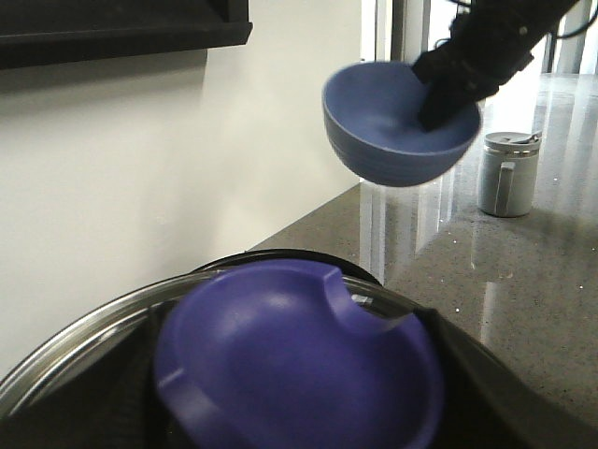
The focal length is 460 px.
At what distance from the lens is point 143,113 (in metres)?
0.503

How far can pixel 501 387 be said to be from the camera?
0.239ft

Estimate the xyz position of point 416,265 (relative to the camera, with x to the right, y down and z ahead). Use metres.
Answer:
(0.162, 0.083, 0.640)

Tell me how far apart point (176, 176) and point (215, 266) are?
21.5 centimetres

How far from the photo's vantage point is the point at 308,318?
99mm

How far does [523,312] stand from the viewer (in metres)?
0.532

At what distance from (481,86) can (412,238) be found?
13.23 inches

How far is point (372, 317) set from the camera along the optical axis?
0.323 ft

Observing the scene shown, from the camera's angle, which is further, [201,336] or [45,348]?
[45,348]

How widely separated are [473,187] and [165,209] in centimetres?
60.0

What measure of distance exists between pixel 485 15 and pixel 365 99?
0.130m

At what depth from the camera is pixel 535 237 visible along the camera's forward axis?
701 millimetres

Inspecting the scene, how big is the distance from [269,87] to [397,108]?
9.54 inches

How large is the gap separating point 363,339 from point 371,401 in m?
0.012

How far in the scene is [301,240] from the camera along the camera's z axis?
2.345 ft

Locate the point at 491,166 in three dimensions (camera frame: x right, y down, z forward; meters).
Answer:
(0.311, -0.064, 0.753)

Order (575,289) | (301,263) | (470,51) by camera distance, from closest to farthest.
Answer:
(301,263) → (470,51) → (575,289)

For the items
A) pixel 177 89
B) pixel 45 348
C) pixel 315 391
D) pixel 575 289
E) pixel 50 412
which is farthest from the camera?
pixel 575 289

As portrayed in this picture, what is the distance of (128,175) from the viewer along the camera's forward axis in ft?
1.649

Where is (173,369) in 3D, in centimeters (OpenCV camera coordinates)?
(-2.2, 2.9, 8.1)

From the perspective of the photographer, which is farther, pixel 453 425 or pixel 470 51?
pixel 470 51

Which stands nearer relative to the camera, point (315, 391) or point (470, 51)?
point (315, 391)

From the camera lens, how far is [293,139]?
0.732m
